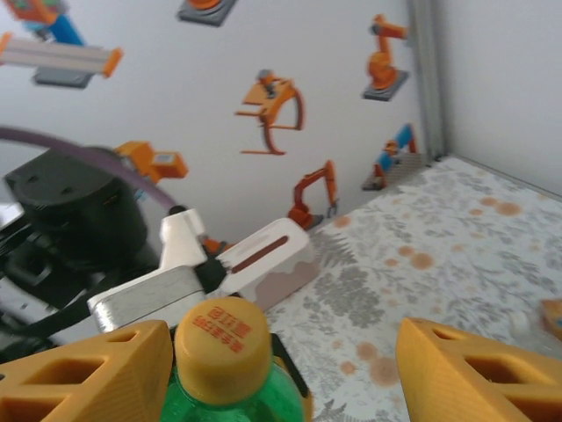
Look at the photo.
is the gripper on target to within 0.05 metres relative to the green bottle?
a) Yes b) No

a) Yes

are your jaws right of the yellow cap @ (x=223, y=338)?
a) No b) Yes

b) Yes

